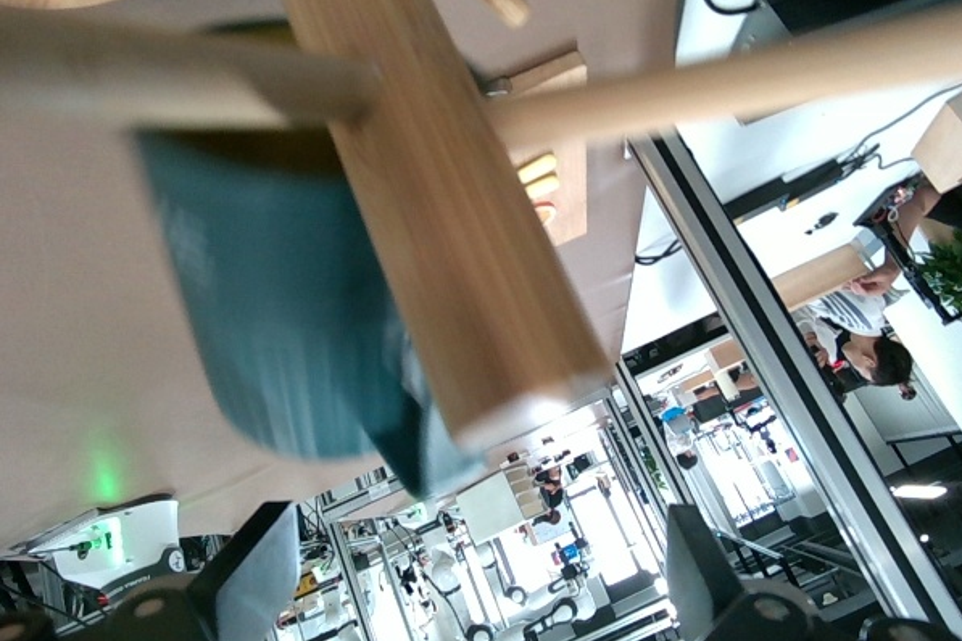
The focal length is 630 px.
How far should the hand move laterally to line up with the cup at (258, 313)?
left: 3.9 cm
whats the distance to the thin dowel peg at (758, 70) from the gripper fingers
13.0 cm
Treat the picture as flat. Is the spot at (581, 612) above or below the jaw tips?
below
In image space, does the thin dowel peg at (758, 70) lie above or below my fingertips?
above
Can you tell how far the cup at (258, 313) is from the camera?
11.8 cm
